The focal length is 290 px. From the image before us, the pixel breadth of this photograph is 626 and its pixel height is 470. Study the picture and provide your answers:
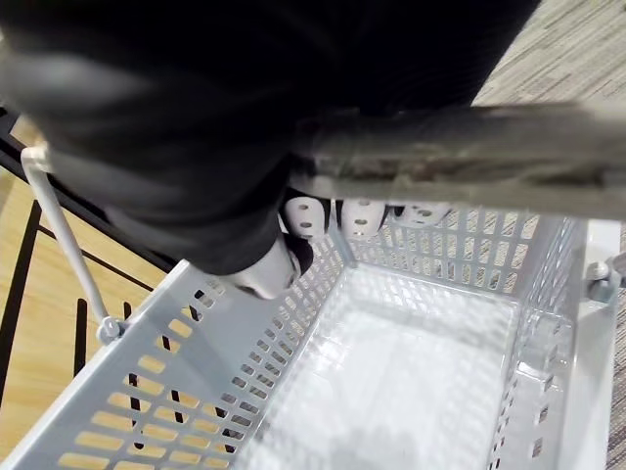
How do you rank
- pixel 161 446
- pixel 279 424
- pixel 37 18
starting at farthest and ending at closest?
pixel 279 424, pixel 161 446, pixel 37 18

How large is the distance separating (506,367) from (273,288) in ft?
0.905

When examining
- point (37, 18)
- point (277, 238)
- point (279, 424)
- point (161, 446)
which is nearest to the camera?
point (37, 18)

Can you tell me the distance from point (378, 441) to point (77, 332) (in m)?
0.485

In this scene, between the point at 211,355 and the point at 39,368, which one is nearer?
the point at 211,355

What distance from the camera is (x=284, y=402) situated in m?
0.309

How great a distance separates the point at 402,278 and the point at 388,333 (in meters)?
0.067

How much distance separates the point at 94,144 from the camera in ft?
0.155

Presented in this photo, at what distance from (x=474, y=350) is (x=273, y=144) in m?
0.307

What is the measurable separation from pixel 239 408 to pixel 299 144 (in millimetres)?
281

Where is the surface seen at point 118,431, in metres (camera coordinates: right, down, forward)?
(-0.114, 0.113, 0.177)

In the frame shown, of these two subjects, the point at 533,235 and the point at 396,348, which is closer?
the point at 533,235

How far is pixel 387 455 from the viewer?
262 millimetres

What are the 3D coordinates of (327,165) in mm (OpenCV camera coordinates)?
(5, -18, 66)

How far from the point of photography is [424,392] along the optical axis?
281mm

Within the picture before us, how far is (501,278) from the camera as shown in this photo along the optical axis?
280 mm

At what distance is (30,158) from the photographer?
0.426 ft

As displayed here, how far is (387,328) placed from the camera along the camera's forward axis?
0.327 m

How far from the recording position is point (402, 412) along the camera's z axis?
0.910ft

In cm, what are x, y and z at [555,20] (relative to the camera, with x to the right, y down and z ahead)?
(86.7, -78.8, 99.9)

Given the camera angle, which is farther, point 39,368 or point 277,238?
point 39,368

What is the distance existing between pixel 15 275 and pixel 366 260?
1.708ft

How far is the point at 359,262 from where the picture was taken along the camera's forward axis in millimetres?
373
